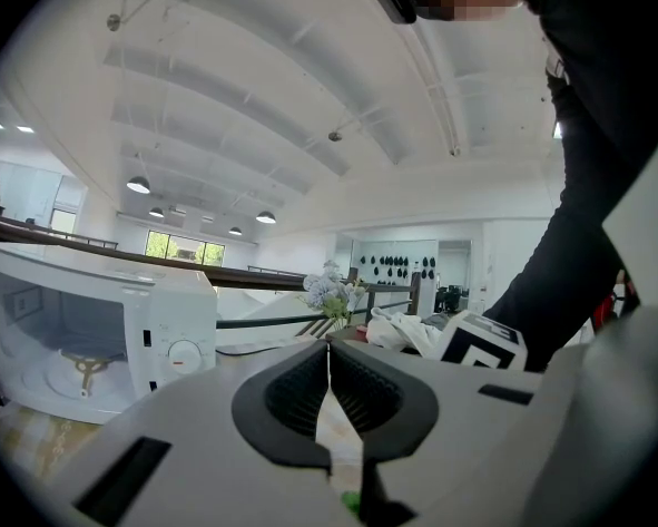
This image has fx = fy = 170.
From this vantage point, how far off is the spot at pixel [253, 169]?
Answer: 12.1 feet
From this vantage point, how far off is the spot at pixel [248, 210]?
Answer: 17.8 feet
From this vantage point, how far off is the spot at pixel [455, 212]?
Answer: 7.8 feet
From this vantage point, how far off is the spot at pixel [370, 213]?
Answer: 11.5 feet
